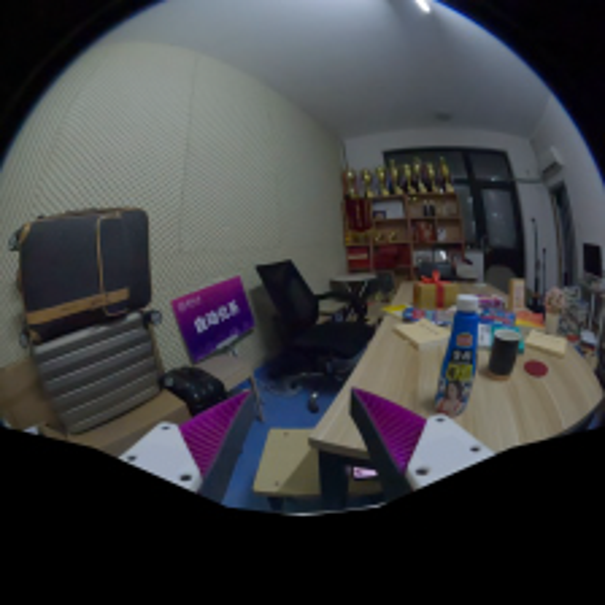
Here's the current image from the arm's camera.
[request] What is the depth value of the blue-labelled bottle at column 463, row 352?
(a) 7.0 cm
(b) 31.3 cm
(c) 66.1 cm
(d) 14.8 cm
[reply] b
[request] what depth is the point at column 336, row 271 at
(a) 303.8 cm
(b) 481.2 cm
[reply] a
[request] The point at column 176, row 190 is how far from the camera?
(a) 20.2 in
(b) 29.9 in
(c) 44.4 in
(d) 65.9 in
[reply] c
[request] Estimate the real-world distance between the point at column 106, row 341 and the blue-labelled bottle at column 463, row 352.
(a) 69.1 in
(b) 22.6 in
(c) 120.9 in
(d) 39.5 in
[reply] d
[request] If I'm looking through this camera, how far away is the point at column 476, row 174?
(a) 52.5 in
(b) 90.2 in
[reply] b
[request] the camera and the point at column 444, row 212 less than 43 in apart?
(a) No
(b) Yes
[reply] a
